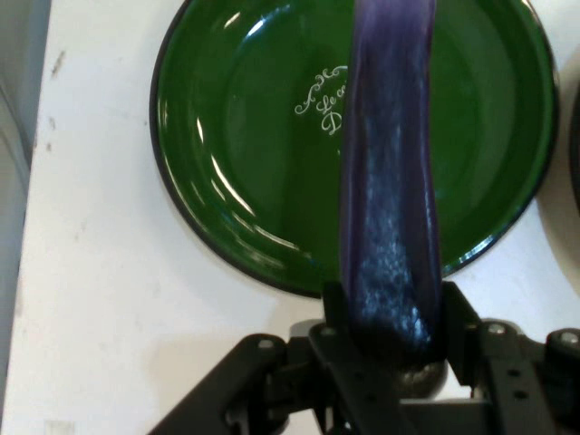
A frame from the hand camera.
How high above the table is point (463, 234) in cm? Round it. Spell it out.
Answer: Two centimetres.
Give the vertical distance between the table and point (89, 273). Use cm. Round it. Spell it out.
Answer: Zero centimetres.
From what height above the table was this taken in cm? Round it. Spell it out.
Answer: Thirty-two centimetres.
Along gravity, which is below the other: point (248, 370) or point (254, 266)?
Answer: Point (254, 266).
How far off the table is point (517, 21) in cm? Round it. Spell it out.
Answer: Two centimetres.
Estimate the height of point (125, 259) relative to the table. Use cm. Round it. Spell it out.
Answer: Zero centimetres.
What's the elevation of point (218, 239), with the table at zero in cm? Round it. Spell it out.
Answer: Three centimetres.
